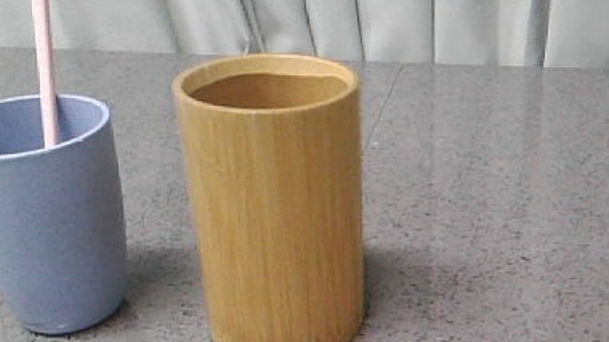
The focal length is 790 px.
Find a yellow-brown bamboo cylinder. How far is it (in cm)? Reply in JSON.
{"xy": [270, 122], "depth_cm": 32.1}
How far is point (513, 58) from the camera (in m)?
0.782
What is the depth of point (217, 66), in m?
0.375
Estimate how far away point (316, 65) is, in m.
0.380
